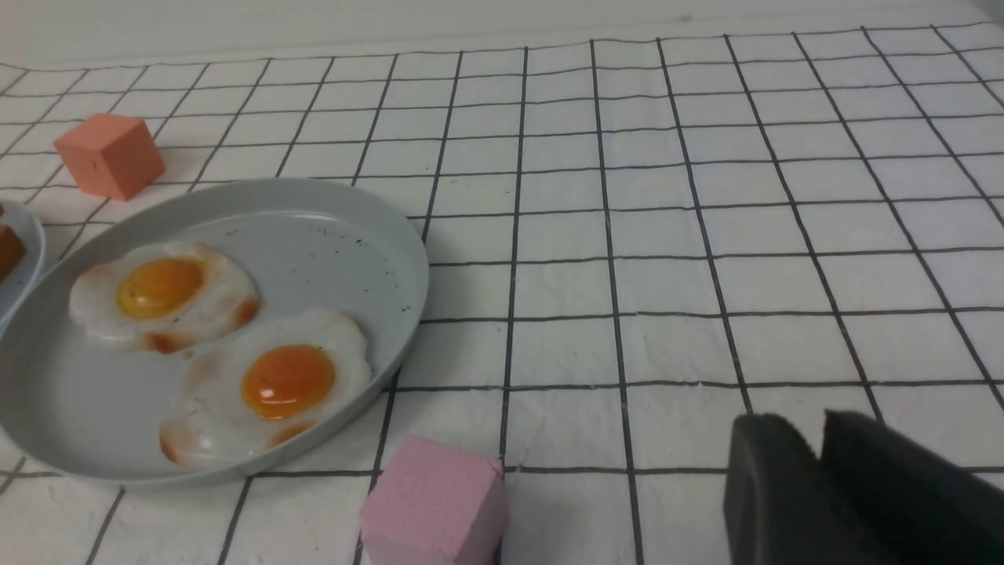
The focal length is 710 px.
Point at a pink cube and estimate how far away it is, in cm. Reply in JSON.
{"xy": [432, 498], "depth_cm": 22.0}
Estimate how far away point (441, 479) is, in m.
0.225
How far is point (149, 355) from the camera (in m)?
0.317
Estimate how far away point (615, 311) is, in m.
0.321
